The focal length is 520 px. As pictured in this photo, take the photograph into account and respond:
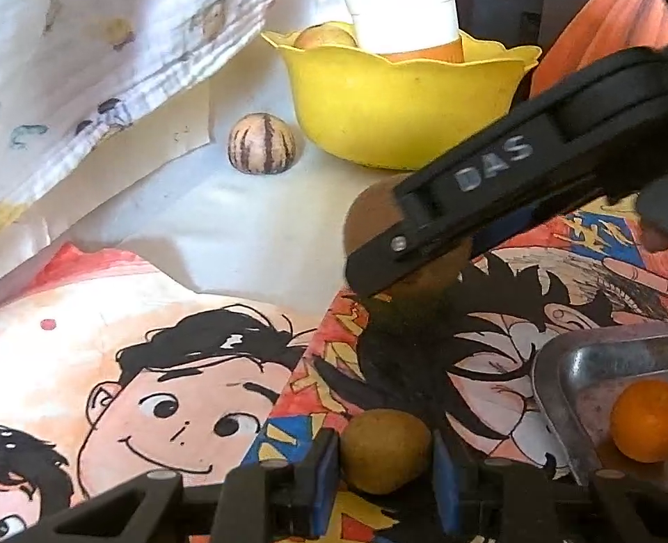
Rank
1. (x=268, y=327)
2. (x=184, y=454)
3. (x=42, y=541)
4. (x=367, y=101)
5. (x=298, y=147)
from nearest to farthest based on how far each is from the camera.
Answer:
(x=42, y=541) → (x=184, y=454) → (x=268, y=327) → (x=367, y=101) → (x=298, y=147)

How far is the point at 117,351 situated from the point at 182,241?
0.100 m

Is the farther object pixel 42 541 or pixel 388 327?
pixel 388 327

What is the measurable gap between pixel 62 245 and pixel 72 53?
4.11 inches

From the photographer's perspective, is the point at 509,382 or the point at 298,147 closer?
the point at 509,382

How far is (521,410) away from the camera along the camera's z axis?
191 mm

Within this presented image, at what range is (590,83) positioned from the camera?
111 mm

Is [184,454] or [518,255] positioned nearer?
[184,454]

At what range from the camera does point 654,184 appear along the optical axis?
0.472 feet

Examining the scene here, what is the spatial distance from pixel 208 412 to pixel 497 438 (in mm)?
111

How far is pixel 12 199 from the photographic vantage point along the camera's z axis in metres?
0.191

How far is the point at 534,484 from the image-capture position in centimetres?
8.5

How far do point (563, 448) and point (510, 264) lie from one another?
0.140 metres

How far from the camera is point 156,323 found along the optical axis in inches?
9.23

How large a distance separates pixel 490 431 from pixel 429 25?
0.284m

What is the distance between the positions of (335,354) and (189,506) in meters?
0.130

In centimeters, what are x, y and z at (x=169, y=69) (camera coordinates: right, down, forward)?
(-9.8, -11.9, 27.7)

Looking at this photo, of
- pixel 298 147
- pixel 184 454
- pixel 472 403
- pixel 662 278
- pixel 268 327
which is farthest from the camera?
pixel 298 147

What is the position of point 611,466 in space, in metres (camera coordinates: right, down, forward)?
(0.103, 0.072, 0.162)

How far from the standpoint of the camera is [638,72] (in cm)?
10.6

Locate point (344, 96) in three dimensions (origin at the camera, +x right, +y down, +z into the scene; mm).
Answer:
(6, -122, 344)

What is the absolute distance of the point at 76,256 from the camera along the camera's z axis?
255mm

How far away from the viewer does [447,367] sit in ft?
0.701
